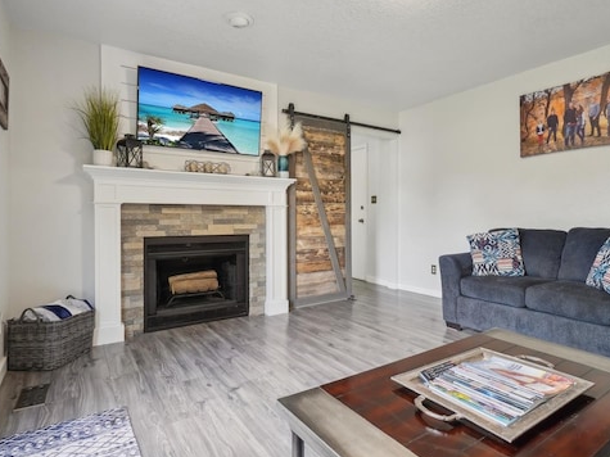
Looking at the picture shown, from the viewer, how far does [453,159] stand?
4155mm

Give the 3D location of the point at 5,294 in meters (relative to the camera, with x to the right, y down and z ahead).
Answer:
(-2.02, 0.44, 2.63)

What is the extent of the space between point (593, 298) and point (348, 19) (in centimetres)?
255

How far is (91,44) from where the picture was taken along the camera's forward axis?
3063 mm

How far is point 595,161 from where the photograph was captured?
297cm

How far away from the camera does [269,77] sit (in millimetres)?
3723

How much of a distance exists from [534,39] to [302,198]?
258cm

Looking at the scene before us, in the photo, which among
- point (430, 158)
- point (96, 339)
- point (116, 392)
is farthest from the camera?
point (430, 158)

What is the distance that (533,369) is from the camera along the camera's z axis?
122 centimetres

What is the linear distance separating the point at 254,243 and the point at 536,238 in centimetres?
267

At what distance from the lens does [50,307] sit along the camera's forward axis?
269 centimetres

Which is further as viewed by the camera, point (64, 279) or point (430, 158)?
point (430, 158)

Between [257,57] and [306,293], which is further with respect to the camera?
[306,293]

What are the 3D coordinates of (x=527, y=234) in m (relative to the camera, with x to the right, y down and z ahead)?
(2.06, 0.05, 3.21)

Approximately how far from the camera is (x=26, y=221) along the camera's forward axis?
2861 mm

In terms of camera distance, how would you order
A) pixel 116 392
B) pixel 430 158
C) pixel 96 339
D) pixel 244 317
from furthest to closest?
pixel 430 158, pixel 244 317, pixel 96 339, pixel 116 392

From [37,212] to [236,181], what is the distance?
1543 mm

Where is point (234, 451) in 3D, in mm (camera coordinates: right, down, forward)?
(-293, 944, 1589)

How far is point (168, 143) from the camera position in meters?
3.33

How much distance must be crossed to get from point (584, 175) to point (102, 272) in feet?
13.6

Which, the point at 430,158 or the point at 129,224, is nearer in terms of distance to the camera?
the point at 129,224

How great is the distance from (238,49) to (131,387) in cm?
264

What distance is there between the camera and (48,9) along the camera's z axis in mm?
2590
